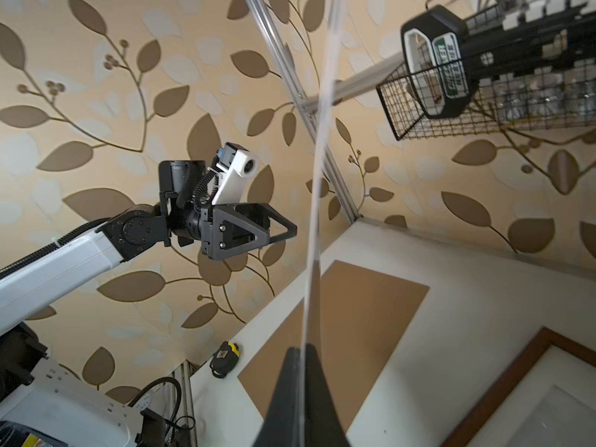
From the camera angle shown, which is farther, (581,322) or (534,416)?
(581,322)

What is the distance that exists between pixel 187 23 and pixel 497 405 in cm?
97.8

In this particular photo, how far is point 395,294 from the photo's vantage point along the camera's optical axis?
58.3cm

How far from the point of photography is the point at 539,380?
13.75 inches

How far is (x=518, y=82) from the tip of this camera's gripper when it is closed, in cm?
33.5

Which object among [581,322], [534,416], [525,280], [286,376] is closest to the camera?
[286,376]

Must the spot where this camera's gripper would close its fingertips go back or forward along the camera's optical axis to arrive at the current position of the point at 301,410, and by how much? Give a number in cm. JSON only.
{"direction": "back", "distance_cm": 2.2}

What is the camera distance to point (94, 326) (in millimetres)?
671

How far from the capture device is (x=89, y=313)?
0.662 m

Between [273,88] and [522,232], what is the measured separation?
0.728 metres

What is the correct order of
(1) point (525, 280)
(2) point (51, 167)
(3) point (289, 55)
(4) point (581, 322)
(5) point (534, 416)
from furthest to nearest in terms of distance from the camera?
(3) point (289, 55), (2) point (51, 167), (1) point (525, 280), (4) point (581, 322), (5) point (534, 416)

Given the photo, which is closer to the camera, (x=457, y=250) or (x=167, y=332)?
(x=457, y=250)

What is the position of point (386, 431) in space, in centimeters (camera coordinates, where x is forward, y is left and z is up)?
(39.5, -13.9, -30.3)

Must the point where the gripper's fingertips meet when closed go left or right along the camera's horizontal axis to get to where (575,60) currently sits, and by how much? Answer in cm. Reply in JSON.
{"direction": "right", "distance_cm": 23.9}

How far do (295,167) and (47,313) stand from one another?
76.0cm

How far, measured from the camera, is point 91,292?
65.6cm

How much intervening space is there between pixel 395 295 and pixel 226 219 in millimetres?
441

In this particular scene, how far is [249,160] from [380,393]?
1.399ft

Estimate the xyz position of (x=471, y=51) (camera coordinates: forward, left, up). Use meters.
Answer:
(0.267, -0.189, 0.177)

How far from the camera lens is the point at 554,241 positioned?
0.457 m

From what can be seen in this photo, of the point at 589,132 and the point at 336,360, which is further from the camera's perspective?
the point at 336,360

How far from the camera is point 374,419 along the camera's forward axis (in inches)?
16.34

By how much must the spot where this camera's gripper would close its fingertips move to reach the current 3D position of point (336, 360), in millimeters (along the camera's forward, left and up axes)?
(435, -82, -220)

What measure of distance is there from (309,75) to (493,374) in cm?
76.1

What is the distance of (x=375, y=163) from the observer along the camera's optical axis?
2.368ft

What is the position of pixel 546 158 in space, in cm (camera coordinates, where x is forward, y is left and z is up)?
(39.3, -39.9, 9.9)

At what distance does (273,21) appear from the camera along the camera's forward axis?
2.355 feet
